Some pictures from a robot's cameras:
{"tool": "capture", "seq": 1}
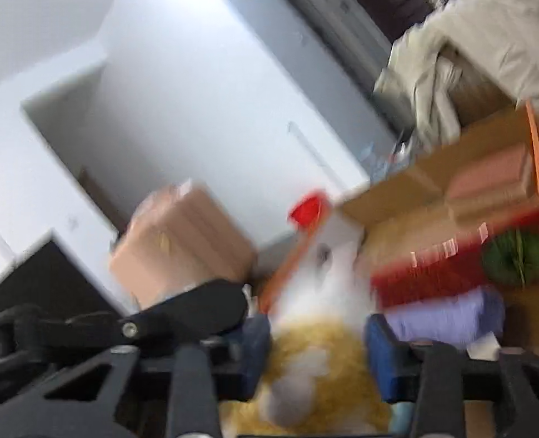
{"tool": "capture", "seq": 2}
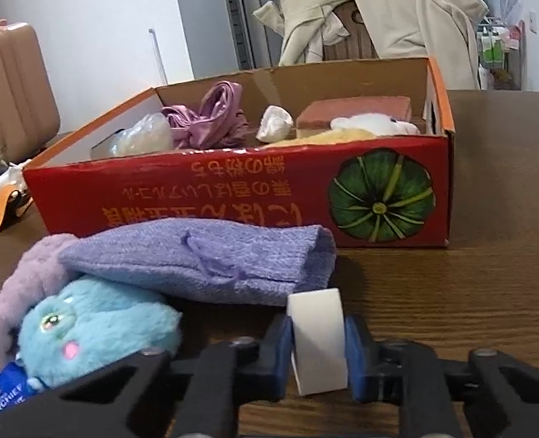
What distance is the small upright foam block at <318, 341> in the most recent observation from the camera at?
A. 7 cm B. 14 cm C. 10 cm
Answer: B
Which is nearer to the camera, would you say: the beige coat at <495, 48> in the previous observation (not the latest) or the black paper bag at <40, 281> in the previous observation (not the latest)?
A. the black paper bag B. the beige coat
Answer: A
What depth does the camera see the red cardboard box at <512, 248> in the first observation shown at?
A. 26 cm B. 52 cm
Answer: A
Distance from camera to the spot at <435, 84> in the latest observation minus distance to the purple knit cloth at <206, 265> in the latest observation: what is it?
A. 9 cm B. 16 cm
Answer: A
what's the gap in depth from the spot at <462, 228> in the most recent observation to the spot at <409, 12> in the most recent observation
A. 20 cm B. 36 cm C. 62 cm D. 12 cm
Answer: C
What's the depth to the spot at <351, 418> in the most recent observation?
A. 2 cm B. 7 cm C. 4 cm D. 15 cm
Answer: D
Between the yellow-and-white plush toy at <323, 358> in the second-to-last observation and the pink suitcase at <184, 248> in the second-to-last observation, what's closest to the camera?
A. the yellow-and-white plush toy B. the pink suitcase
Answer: A
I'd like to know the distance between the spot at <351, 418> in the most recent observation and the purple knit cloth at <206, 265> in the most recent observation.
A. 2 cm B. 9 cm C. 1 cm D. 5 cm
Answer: B
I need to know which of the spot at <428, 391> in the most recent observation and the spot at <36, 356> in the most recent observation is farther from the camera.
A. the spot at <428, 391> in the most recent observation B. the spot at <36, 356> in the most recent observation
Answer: B
